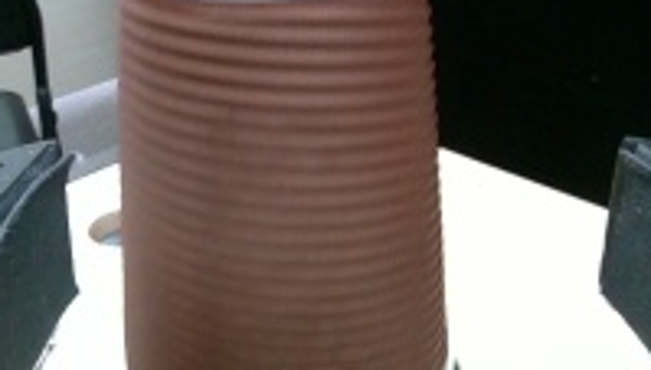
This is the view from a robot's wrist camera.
### Which one is closer up, the spot at (x=600, y=60) or the spot at (x=80, y=86)?
I'd say the spot at (x=600, y=60).

### depth from camera for the spot at (x=240, y=24)
Report lengths in cm. A rough figure will do.
12 centimeters, roughly.

### Could you estimate how far the spot at (x=89, y=93) is from the camera? Report lengths in cm. A rough figure will do.
I'd say 171 centimeters.

### From where the camera stands, is the spot at (x=155, y=103) or the spot at (x=89, y=14) closer?
The spot at (x=155, y=103) is closer.

### In this photo, does the spot at (x=338, y=145) lie less than 20 centimeters from the point the shot was taken from?
Yes.

### Find the real distance, not the image one, between the spot at (x=89, y=93) and the spot at (x=80, y=86). Report lengths in cm. A rough figure will do.
My estimate is 3 centimeters.

